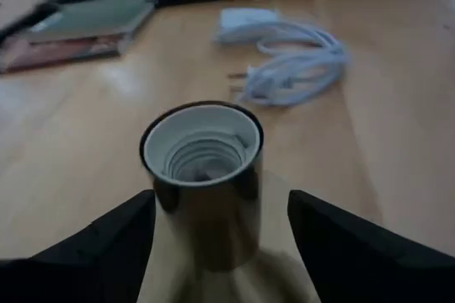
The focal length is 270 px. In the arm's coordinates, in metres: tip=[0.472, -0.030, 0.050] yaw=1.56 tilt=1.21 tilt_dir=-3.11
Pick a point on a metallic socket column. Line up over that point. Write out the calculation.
Metallic socket column: at (202, 141)
Going straight down, the gripper lands at: (227, 262)
Offset right in the picture ≈ -0.005 m
Offset up in the picture ≈ 0.022 m
Picture right, in the arm's axes = (cos(yaw), sin(yaw)) = (cos(1.56), sin(1.56)) = (0.011, 1.000)
Picture up, in the arm's axes = (-sin(yaw), cos(yaw)) = (-1.000, 0.011)
Move = offset right × picture right + offset up × picture up = -0.005 × (0.011, 1.000) + 0.022 × (-1.000, 0.011) = (-0.022, -0.005) m
New position = tip + move = (0.472, -0.030) + (-0.022, -0.005) = (0.450, -0.035) m
Length of the move = √((-0.022)² + (-0.005)²) = 0.023 m
Already lined up (within 0.02 m)? 0.023 ≥ 0.02, so no
